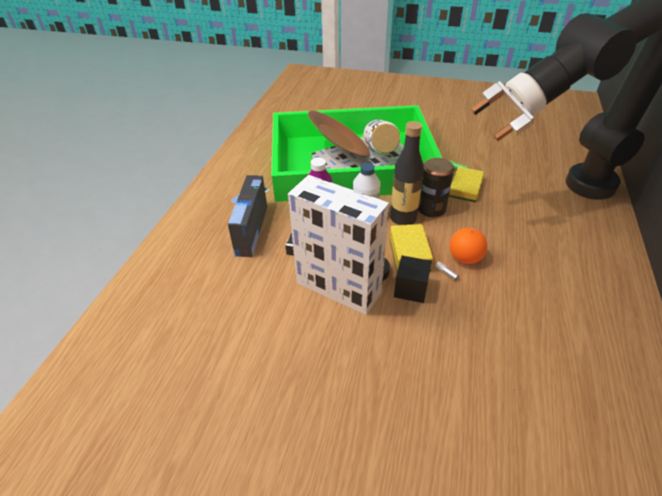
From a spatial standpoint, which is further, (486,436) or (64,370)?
(64,370)

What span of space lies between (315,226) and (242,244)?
23.2 cm

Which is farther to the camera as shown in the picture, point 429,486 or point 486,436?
point 486,436

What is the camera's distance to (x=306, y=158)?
1248 millimetres

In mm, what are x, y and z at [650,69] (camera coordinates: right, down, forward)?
(628, -350, 925)

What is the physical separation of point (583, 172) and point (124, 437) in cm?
109.2

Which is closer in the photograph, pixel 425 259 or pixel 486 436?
pixel 486 436

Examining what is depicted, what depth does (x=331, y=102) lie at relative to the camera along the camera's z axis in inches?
58.52

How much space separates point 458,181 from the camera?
1123 millimetres

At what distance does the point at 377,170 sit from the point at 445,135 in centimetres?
35.9

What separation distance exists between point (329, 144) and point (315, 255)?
549 millimetres

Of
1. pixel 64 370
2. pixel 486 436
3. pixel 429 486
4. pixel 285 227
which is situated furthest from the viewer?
pixel 285 227

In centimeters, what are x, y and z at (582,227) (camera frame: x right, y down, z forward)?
(55.1, -4.4, 103.2)

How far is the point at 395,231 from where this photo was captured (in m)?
0.974

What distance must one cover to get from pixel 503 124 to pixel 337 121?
49.2cm

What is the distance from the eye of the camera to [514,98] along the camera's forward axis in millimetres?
858

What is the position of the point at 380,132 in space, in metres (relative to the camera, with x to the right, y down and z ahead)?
(0.116, -0.271, 1.104)

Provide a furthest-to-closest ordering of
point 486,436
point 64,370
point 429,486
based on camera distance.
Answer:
point 64,370, point 486,436, point 429,486

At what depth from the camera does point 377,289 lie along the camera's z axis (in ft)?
2.865

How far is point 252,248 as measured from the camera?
981 millimetres

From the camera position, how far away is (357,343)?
821 mm

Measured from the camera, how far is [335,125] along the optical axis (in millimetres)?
1263

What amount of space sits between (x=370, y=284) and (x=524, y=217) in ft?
1.498
